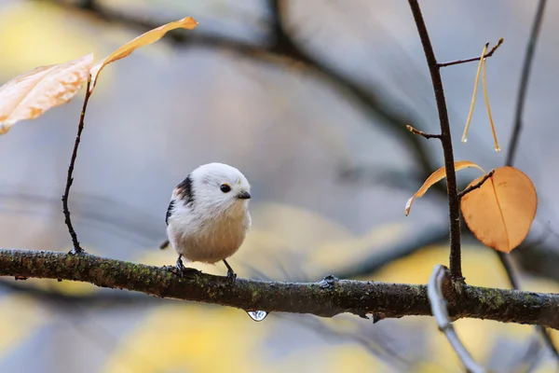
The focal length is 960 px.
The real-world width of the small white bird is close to 5 centimeters.
